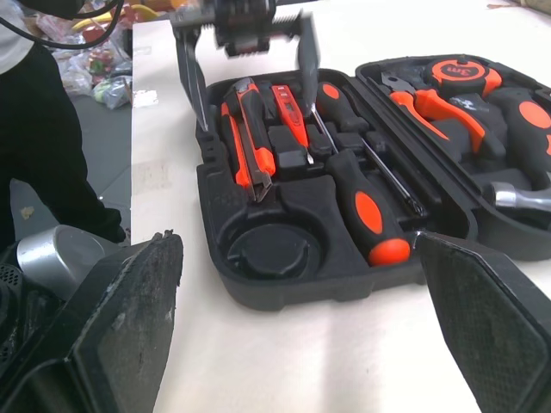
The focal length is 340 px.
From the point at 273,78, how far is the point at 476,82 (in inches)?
7.29

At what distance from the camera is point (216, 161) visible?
0.23 metres

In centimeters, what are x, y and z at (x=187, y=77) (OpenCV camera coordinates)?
(-6.8, -9.8, 25.5)

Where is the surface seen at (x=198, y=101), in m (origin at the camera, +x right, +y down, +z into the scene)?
(-0.060, -0.080, 0.258)

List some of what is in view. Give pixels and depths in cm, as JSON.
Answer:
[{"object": "black-and-orange screwdriver", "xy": [367, 206], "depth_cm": 19.5}]

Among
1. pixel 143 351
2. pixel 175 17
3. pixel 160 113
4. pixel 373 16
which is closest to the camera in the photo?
pixel 143 351

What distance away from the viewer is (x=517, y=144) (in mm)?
231

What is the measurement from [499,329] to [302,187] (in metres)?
0.16

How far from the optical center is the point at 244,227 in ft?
0.66

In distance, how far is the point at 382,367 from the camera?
148mm

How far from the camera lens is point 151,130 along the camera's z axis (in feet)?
1.08

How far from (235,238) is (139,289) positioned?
127 mm

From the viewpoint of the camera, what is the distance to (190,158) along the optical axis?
284 millimetres

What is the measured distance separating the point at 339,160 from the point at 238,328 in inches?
5.05

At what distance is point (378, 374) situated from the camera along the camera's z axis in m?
0.15

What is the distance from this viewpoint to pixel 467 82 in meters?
0.30

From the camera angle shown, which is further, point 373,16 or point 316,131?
point 373,16

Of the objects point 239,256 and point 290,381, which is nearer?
point 290,381
